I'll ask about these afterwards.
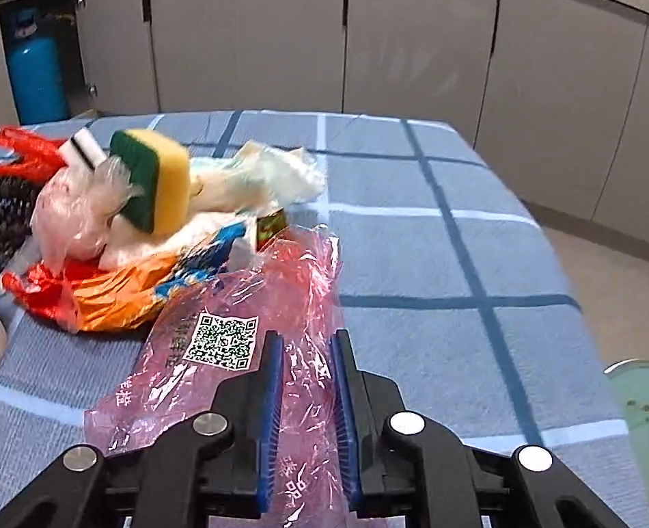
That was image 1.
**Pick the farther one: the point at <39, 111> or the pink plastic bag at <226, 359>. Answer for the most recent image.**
The point at <39, 111>

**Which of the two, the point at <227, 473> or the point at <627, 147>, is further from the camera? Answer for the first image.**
The point at <627, 147>

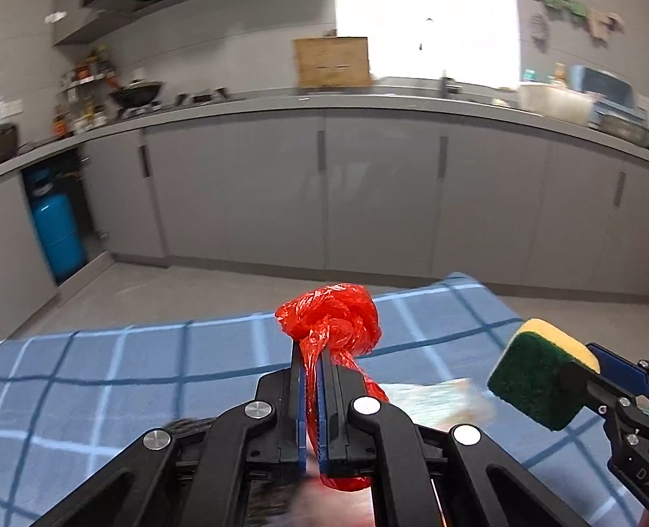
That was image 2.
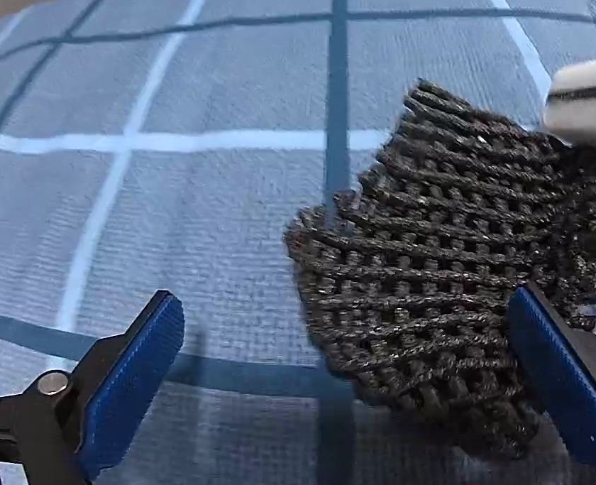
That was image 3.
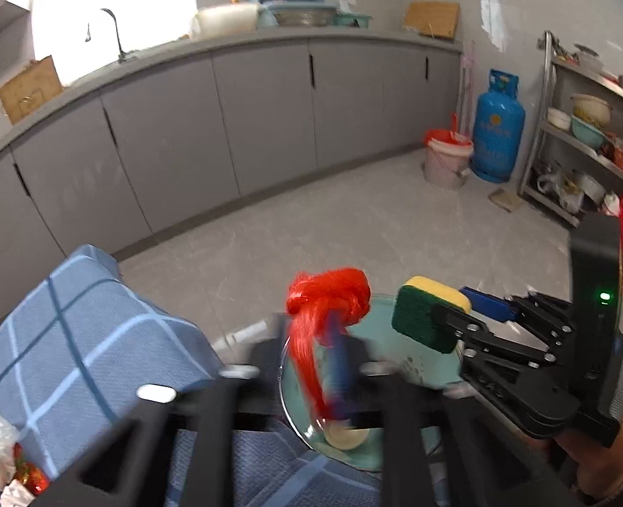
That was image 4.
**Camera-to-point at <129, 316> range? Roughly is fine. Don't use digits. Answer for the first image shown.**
Nine inches

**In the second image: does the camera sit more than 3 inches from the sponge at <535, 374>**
Yes

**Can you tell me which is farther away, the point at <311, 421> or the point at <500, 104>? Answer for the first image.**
The point at <500, 104>

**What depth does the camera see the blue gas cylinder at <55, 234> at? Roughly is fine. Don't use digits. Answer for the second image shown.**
Forty-nine inches

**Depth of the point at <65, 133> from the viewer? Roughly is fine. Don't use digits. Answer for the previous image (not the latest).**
Eight inches

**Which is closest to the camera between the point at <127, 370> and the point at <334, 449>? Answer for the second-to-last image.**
The point at <127, 370>

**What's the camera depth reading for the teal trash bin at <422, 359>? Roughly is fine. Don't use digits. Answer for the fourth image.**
Fourteen inches

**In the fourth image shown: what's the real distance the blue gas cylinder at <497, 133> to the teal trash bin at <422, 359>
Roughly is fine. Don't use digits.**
Fifty-five inches

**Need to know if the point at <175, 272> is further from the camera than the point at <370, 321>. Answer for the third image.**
Yes

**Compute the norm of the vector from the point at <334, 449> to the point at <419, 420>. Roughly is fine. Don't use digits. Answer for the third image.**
One inch

